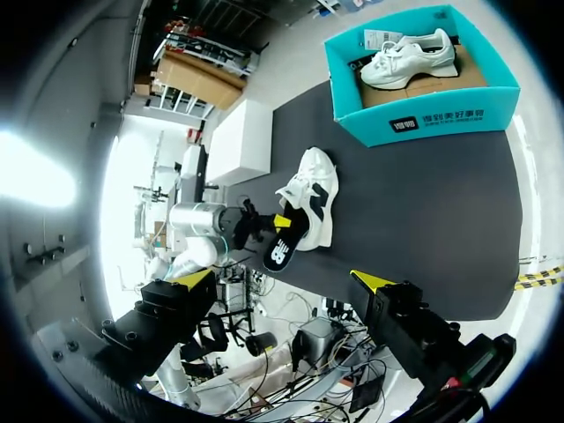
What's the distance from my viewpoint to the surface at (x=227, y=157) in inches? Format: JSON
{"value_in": 28.6}
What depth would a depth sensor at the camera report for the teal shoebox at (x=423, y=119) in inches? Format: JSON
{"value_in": 9.7}
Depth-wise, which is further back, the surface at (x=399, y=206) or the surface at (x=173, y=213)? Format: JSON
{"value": "surface at (x=173, y=213)"}
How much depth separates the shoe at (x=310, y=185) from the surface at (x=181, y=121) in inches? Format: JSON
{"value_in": 142.2}
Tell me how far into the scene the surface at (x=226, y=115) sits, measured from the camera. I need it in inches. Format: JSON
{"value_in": 129.8}
